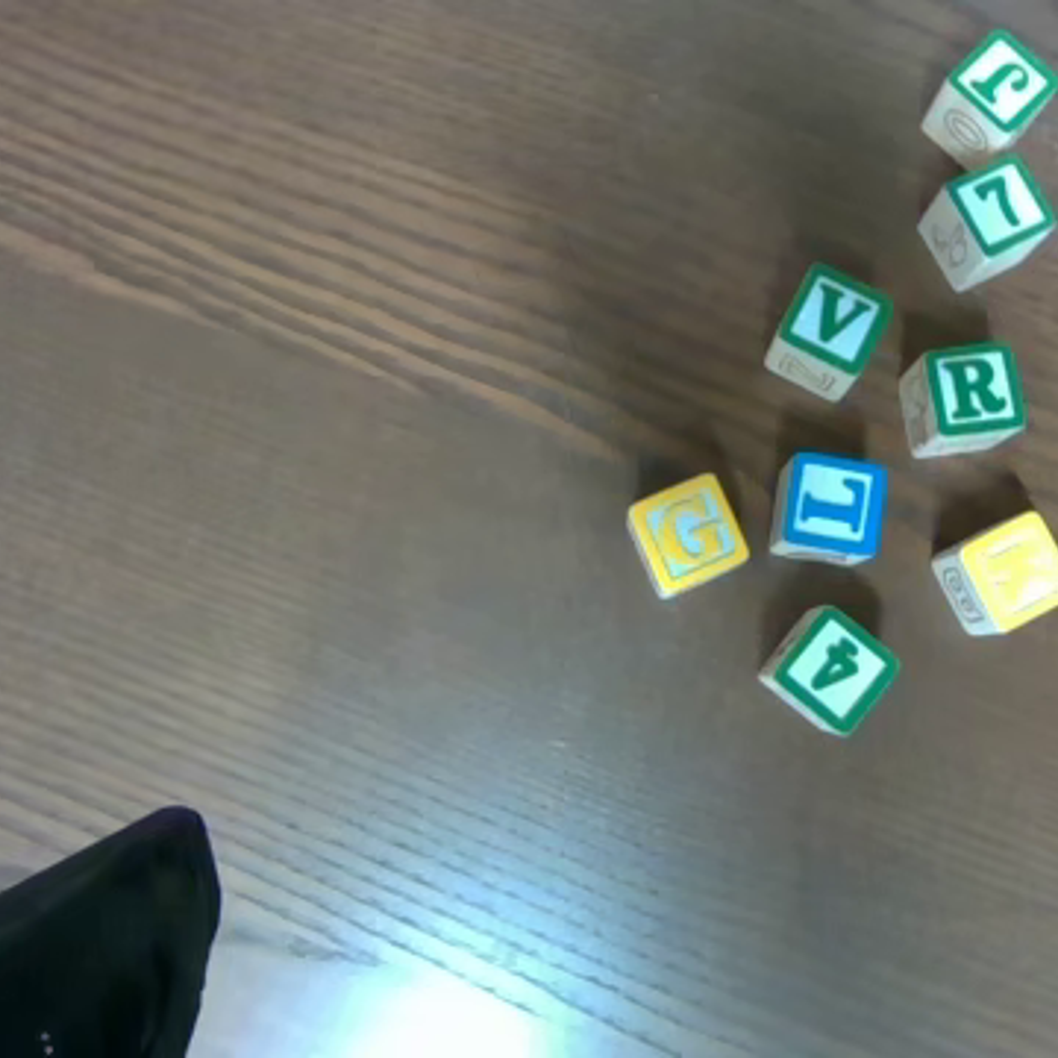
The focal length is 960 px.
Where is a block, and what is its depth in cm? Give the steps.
Position in the image: (680, 524)
Endpoints: (668, 488), (706, 580)
Size in pixels = √((706 − 668)² + (580 − 488)²) = 100 px
Physical size ≈ 3.1 cm
Depth = focal length × physical size / size in pixels = 960 × 3.1 / 100 = 29.8 cm
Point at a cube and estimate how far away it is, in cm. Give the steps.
Position in the image: (830, 671)
Endpoints: (789, 637), (874, 705)
Size in pixels = √((874 − 789)² + (705 − 637)²) = 109 px
Physical size ≈ 3.3 cm
Depth = focal length × physical size / size in pixels = 960 × 3.3 / 109 = 29.1 cm
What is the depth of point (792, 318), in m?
0.311
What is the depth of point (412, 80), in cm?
34.9
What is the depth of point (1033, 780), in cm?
32.3
